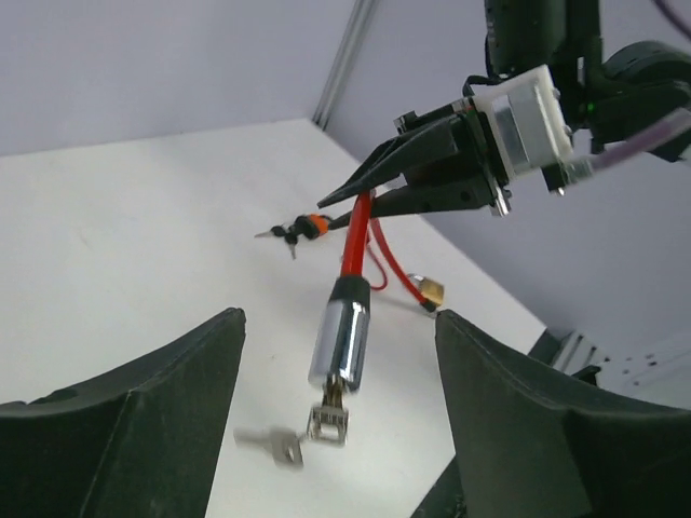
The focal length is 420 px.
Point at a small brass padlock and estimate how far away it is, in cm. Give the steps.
Position in the image: (430, 288)
Opposite edges: (413, 274), (442, 298)
Apparent span = √((442 - 413)² + (298 - 274)²) = 38 px
Physical span ≈ 6.5 cm
Distance from the camera = focal length · physical span / apparent span = 420 · 6.5 / 38 = 71.8 cm
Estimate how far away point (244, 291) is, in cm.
57.7
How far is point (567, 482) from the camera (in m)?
0.062
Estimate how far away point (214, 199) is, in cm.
68.2
